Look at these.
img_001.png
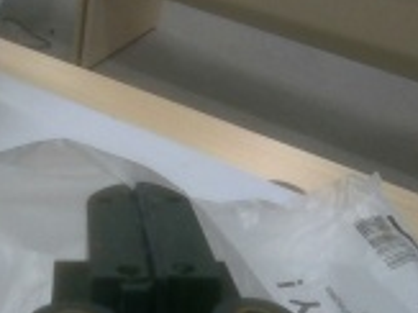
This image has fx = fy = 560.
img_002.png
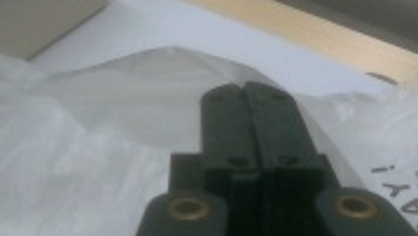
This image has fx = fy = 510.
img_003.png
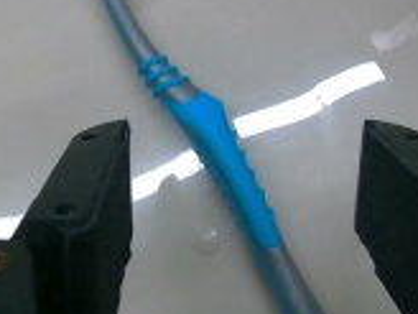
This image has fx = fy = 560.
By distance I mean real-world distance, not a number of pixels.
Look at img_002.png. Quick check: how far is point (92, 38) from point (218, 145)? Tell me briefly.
Around 0.36 meters.
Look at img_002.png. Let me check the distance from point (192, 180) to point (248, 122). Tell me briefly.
Estimated: 0.02 meters.
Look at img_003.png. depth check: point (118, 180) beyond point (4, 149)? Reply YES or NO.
NO
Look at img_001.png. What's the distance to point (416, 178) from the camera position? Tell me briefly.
Looks like 1.95 meters.
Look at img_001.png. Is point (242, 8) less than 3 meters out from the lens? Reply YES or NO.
YES
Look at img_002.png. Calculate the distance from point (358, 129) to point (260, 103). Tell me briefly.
roughly 0.26 meters
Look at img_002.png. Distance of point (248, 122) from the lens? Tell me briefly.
0.09 meters, roughly.
